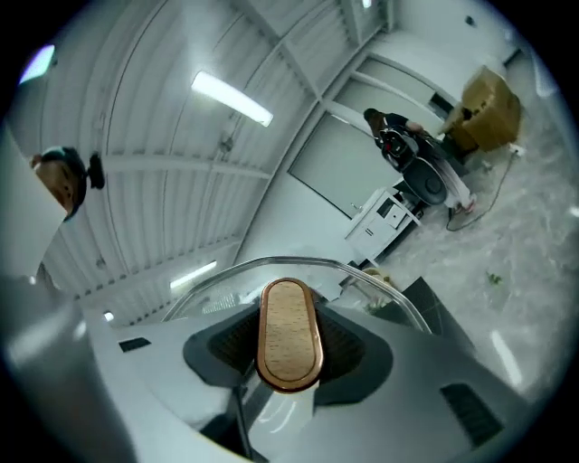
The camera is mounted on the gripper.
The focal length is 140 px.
> Please identify which of point (301, 235) and point (380, 217) is nearest the camera.
Of point (380, 217) and point (301, 235), the one nearer the lens is point (380, 217).
> Looking at this photo, is point (410, 241) farther from the camera than point (397, 175)? (yes/no)
No.
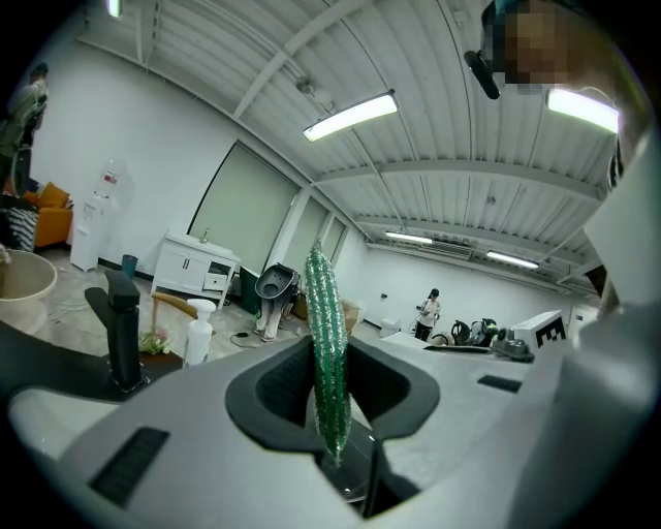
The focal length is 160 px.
> Please identify which of point (367, 228) and point (215, 207) is nearest the camera.
Of point (215, 207) and point (367, 228), the one nearer the lens is point (215, 207).
> Looking at this photo, is point (336, 194) farther from the camera than point (408, 259)? (yes/no)
No.
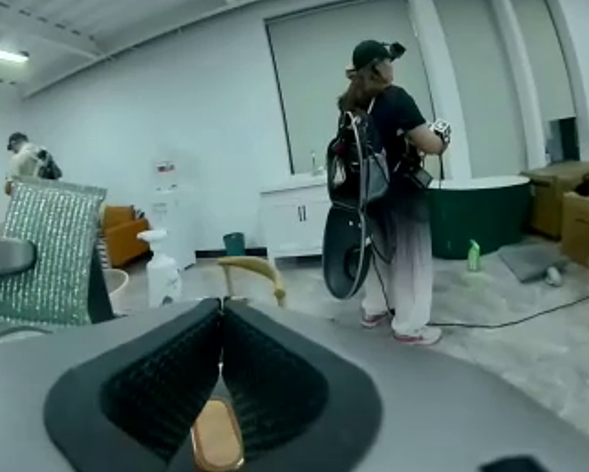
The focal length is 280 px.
> Please identify which of point (55, 48) and point (112, 4) is nearest the camera.
Of point (112, 4) and point (55, 48), the one nearer the lens is point (112, 4).
> Looking at this photo, is point (427, 88) farther from the camera than point (169, 260)? (yes/no)
Yes.
